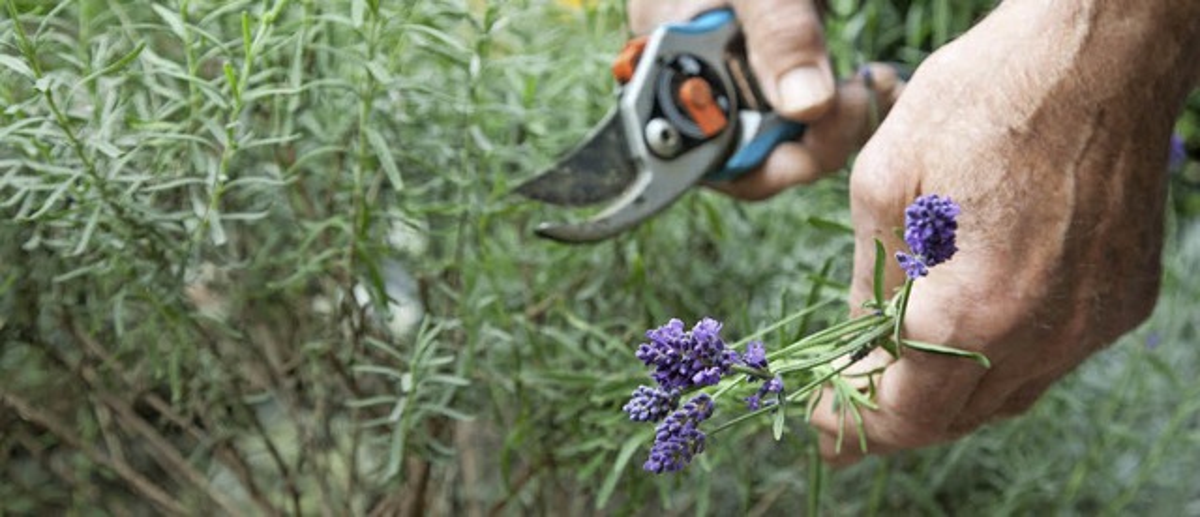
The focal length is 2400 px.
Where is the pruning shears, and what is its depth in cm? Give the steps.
Position in the image: (664, 130)
Edges: (540, 235), (747, 62)
Size in pixels = sqrt((747 - 540)^2 + (235 - 62)^2) = 270 px
Actual size ≈ 10.7 cm
Distance = focal length * actual size / size in pixels = 2400 * 10.7 / 270 = 95.1 cm
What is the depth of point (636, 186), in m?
0.956
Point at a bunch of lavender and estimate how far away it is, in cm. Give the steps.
Position in the image: (790, 364)
Edges: (636, 420), (955, 251)
Size in pixels = sqrt((955 - 636)^2 + (420 - 251)^2) = 361 px
Actual size ≈ 10.8 cm
Distance = focal length * actual size / size in pixels = 2400 * 10.8 / 361 = 71.8 cm
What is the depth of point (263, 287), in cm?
97.8
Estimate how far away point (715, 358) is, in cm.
70.9
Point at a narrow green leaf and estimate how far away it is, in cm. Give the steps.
Position in the image: (947, 351)
Edges: (904, 341), (990, 362)
Size in pixels = sqrt((990 - 904)^2 + (362 - 341)^2) = 89 px
Actual size ≈ 2.8 cm
Distance = focal length * actual size / size in pixels = 2400 * 2.8 / 89 = 75.5 cm
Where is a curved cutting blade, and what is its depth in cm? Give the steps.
Position in the image: (587, 169)
Edges: (537, 199), (627, 145)
Size in pixels = sqrt((627 - 537)^2 + (199 - 145)^2) = 105 px
Actual size ≈ 4.2 cm
Distance = focal length * actual size / size in pixels = 2400 * 4.2 / 105 = 96.0 cm
